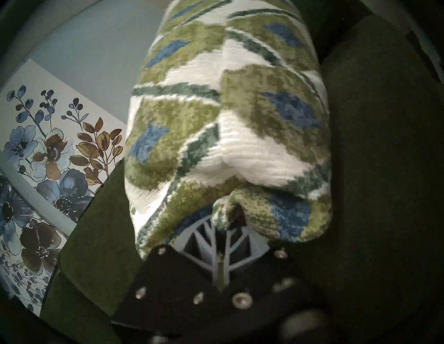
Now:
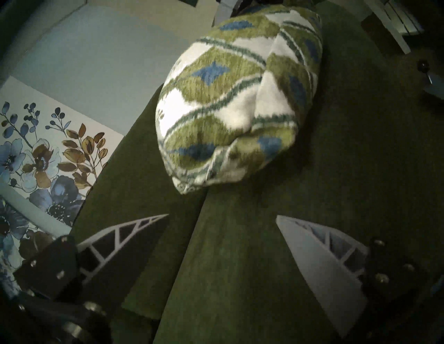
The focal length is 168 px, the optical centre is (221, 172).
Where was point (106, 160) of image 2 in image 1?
[119, 158]
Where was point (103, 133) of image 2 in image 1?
[120, 130]
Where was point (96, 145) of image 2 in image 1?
[112, 141]
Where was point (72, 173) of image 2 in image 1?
[84, 168]
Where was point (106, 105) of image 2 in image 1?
[126, 101]
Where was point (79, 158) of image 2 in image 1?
[92, 153]
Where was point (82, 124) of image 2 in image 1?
[100, 118]
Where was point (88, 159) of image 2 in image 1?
[102, 156]
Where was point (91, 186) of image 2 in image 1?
[101, 183]
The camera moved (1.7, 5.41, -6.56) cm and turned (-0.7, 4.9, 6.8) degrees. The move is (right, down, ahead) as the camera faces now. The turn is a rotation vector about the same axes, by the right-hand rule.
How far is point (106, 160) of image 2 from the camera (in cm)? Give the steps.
Same point in image 1: (119, 158)
Lens distortion: too large to triangulate
Depth: about 93.1 cm
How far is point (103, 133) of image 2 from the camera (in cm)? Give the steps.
Same point in image 1: (120, 130)
Lens distortion: too large to triangulate
Depth: about 96.1 cm
